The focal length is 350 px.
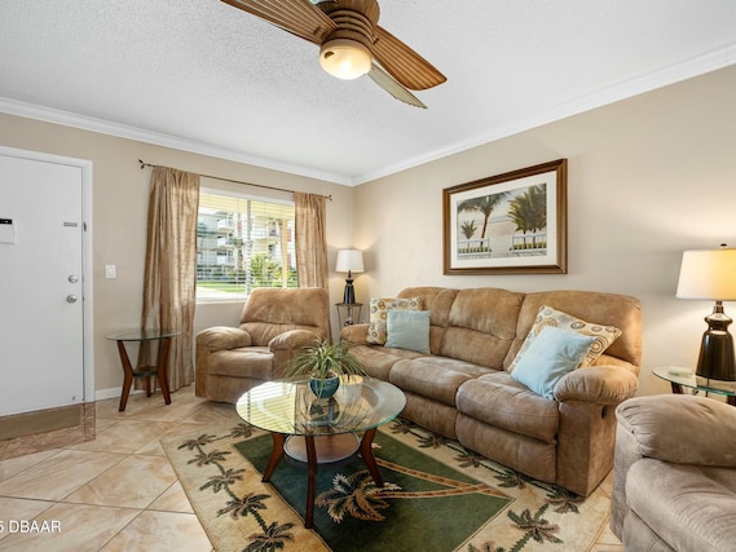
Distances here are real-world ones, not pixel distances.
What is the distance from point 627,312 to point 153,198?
4.18 m

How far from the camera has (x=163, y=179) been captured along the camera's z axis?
11.6ft

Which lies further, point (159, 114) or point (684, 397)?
point (159, 114)

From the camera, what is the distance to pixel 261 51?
2.19 metres

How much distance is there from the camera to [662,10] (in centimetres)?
183

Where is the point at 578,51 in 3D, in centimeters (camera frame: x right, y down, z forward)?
(131, -140, 216)

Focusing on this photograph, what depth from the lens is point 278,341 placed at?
3.03 metres

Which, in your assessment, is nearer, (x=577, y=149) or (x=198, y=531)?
(x=198, y=531)

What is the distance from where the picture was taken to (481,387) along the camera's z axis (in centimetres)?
221

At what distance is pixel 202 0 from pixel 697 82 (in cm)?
302

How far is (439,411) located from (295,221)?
299 cm

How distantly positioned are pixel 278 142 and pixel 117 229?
5.86 feet

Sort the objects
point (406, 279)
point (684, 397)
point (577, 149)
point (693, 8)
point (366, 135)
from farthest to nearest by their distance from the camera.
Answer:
point (406, 279) > point (366, 135) > point (577, 149) > point (693, 8) > point (684, 397)

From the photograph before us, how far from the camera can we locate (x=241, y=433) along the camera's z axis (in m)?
2.59

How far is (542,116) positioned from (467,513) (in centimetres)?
301

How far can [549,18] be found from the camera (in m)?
1.89

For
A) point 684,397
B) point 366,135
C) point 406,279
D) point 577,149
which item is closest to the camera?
point 684,397

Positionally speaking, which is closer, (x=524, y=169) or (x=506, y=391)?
(x=506, y=391)

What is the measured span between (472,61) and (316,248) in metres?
2.92

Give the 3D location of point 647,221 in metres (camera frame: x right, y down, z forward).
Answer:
(1.99, -0.39, 2.48)

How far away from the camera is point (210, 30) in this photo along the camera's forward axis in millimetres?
2010

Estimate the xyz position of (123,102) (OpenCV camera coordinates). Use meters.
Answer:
(-2.01, -1.42, 2.88)

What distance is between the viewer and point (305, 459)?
184 cm
